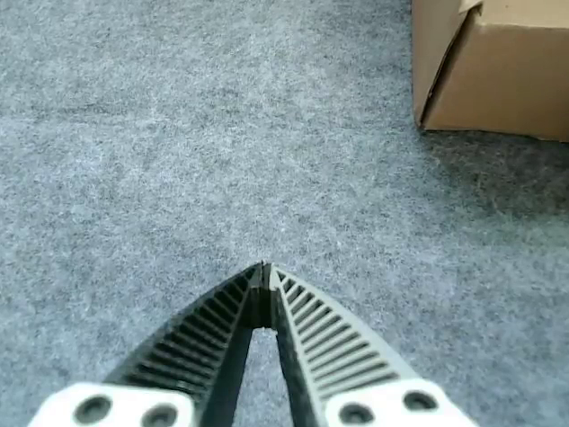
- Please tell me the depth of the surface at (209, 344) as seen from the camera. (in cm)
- 9.2 centimetres.
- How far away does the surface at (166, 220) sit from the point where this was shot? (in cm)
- 16.9 centimetres.
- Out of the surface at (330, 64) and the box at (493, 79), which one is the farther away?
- The surface at (330, 64).
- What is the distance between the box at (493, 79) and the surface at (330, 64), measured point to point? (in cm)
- 7.6 centimetres.
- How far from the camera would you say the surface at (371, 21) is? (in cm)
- 20.0 centimetres.
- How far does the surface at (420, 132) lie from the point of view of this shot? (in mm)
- 176 millimetres.
